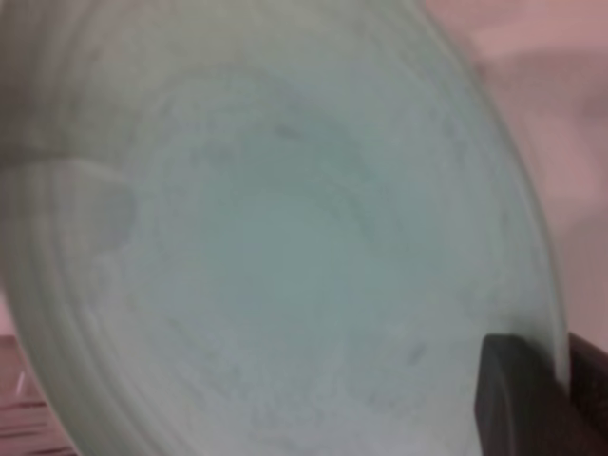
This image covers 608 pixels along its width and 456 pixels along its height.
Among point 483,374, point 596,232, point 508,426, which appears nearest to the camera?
point 508,426

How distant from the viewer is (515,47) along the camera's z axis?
24.2 cm

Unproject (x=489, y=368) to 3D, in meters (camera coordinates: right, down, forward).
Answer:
(0.036, 0.025, 0.109)

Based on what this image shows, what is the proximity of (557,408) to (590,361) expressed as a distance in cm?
2.1

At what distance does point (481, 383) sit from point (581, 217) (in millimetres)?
129

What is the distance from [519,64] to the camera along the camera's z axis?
241mm

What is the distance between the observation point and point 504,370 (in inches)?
4.18

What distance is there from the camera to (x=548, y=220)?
0.225m

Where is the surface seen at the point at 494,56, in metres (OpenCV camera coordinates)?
(0.084, -0.076, 0.250)

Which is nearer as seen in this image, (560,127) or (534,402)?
(534,402)

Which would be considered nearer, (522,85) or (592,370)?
(592,370)

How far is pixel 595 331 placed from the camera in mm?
208

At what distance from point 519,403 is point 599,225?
5.44 inches

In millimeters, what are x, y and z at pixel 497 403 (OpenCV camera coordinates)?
(34, 29, 99)

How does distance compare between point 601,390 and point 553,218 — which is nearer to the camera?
point 601,390

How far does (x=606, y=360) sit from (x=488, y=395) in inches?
1.00

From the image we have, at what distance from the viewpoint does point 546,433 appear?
0.088m

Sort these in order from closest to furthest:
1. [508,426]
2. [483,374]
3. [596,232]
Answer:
[508,426] < [483,374] < [596,232]

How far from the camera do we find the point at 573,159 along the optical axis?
0.721 feet

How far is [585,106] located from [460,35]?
71mm

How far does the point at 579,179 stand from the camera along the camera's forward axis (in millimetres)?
217

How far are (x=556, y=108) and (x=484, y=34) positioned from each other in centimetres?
5.1

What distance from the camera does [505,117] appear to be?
0.795ft
